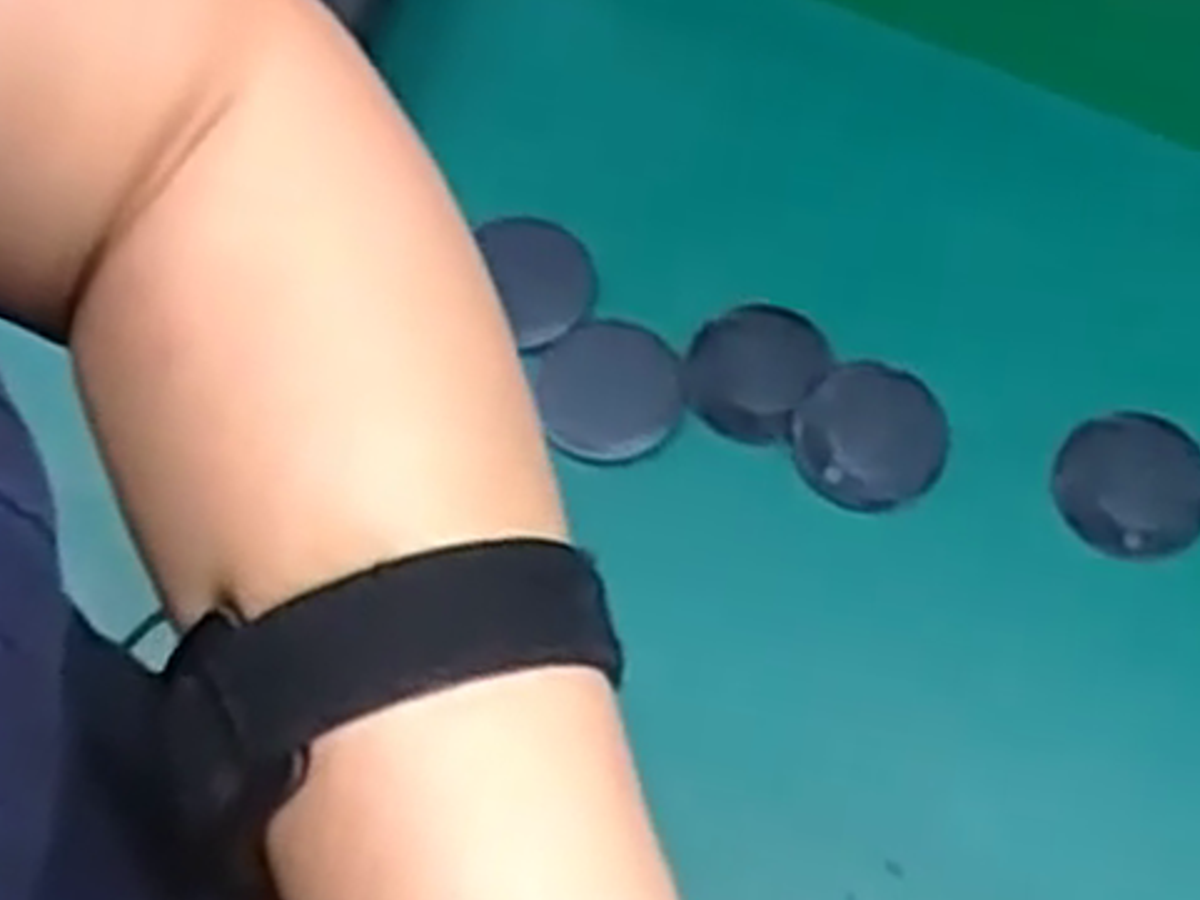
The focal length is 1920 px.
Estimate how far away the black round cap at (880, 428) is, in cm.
63.8
